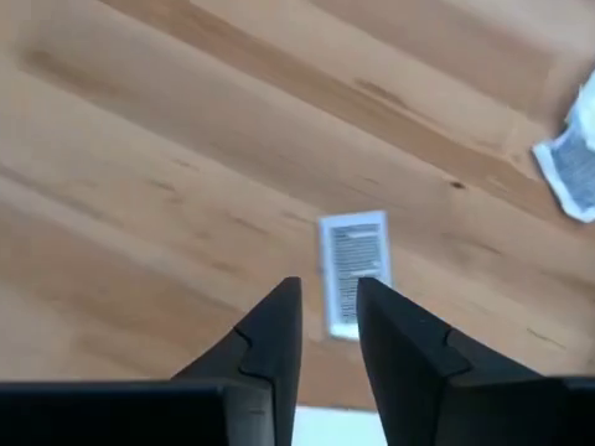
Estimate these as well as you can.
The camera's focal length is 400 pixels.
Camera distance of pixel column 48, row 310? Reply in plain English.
Roughly 18.1 centimeters.
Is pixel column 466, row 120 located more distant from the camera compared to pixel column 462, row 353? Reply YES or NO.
YES.
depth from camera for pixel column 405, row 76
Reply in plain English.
Around 20.1 centimeters.
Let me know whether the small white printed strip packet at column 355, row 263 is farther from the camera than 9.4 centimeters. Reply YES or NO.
YES.
